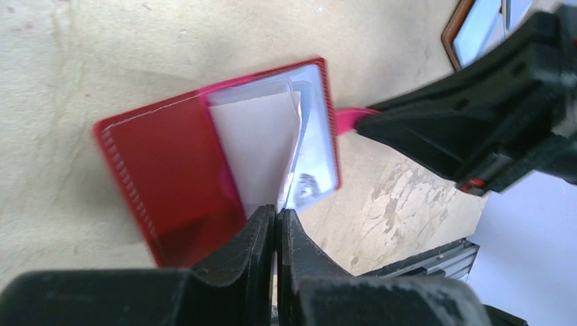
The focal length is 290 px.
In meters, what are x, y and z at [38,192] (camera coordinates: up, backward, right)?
(-0.012, -0.128, -0.112)

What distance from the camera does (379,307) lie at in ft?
0.100

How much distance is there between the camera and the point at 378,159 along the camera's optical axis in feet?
0.974

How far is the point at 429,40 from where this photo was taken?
0.291 metres

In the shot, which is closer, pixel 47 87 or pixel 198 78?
pixel 47 87

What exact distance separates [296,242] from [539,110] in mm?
139

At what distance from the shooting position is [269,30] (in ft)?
0.574

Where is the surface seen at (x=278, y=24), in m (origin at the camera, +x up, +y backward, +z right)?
(0.085, -0.178, -0.008)

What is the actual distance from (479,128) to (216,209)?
16.2cm

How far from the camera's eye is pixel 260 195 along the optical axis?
0.161 metres

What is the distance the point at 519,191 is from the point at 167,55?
729mm

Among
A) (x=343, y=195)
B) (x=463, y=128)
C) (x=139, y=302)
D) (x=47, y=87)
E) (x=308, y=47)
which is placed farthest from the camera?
(x=343, y=195)

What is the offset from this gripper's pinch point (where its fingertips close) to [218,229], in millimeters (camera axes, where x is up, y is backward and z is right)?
(-15, -29, -37)

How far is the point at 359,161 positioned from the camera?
27.6 cm

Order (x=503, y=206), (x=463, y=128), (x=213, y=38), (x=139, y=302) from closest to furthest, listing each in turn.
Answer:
(x=139, y=302)
(x=213, y=38)
(x=463, y=128)
(x=503, y=206)

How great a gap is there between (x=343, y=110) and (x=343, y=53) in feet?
0.140

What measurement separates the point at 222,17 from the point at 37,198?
123 millimetres

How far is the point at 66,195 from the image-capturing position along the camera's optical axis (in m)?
0.134

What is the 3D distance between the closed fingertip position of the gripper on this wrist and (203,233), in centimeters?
5.3

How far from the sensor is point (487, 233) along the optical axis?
66.0cm

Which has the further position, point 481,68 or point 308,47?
point 308,47

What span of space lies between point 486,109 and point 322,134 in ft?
0.316

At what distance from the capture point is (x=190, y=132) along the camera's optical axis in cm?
15.5

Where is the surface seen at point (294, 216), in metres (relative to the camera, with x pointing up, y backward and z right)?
(-0.022, -0.122, 0.001)

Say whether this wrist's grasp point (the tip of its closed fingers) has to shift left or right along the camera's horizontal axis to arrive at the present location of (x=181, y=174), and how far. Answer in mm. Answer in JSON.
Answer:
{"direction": "left", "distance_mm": 52}

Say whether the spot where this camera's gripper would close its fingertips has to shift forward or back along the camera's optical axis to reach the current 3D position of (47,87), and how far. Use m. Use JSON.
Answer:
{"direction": "back", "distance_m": 0.030}

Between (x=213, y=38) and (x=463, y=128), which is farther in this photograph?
(x=463, y=128)
